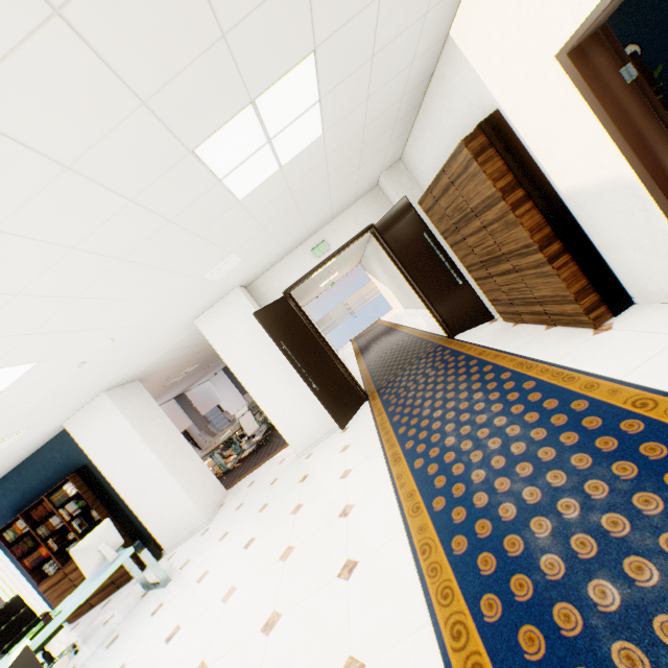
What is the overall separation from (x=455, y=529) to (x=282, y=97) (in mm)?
3112

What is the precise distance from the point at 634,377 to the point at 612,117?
1.78 metres

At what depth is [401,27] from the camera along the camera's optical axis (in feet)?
8.05

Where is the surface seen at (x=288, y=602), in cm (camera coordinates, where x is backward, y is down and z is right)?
(-269, 216, -37)

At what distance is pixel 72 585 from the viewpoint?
611cm

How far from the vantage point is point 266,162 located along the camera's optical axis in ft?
9.33

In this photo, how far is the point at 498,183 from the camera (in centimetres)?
311

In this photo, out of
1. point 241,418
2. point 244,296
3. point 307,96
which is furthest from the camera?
point 241,418

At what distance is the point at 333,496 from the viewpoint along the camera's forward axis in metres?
3.77

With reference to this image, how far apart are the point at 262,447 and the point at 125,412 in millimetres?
3695

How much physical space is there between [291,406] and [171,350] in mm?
2726

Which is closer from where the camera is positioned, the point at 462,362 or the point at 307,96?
the point at 307,96

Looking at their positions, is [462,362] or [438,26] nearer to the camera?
[438,26]

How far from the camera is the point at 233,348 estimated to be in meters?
5.76

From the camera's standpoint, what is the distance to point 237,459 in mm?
9516

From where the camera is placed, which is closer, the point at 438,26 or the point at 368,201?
the point at 438,26

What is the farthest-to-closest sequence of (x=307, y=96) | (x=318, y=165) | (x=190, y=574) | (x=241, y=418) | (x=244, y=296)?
(x=241, y=418) → (x=244, y=296) → (x=190, y=574) → (x=318, y=165) → (x=307, y=96)

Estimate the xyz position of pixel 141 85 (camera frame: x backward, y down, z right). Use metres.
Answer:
(-1.54, -1.15, -0.89)

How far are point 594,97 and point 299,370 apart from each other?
181 inches

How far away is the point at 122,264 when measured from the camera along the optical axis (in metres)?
2.75

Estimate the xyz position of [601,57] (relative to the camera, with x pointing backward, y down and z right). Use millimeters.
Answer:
(-2227, -1840, 1785)

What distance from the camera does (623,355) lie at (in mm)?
2617

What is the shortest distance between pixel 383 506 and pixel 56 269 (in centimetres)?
313
